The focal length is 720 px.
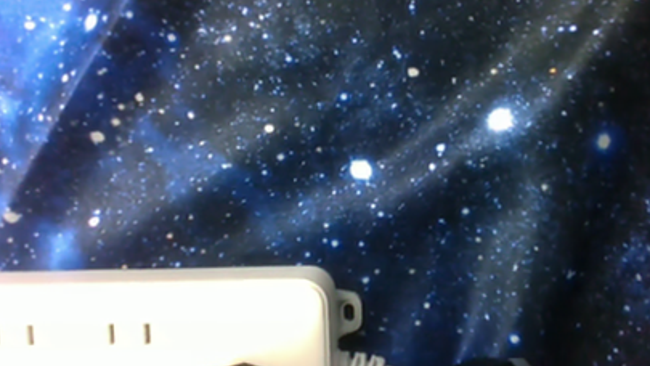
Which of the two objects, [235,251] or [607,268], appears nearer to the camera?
[607,268]

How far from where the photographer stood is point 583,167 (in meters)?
0.258

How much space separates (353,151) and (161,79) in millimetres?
78

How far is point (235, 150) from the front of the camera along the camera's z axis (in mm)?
277

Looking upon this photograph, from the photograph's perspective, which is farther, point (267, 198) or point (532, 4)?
point (267, 198)

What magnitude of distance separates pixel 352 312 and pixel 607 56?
0.133 m

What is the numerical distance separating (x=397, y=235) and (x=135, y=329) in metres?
0.099

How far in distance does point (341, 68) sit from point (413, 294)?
8.9 centimetres

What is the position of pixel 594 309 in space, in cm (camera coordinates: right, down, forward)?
(9.9, 4.6, 26.2)

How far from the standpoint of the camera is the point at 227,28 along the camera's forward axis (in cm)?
27.3

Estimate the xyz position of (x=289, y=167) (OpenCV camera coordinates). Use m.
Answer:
(-0.013, -0.006, 0.275)

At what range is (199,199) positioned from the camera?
0.280 metres

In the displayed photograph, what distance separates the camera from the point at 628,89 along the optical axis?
253 millimetres

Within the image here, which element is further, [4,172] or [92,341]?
[4,172]

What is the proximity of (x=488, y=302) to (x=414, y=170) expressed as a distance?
0.184 feet

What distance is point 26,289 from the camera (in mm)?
267

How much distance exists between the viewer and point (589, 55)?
0.254 meters

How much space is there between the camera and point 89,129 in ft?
0.928

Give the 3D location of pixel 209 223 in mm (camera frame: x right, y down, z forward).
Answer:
(-44, 16, 281)

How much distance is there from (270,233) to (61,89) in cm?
9.6

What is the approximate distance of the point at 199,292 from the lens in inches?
10.15
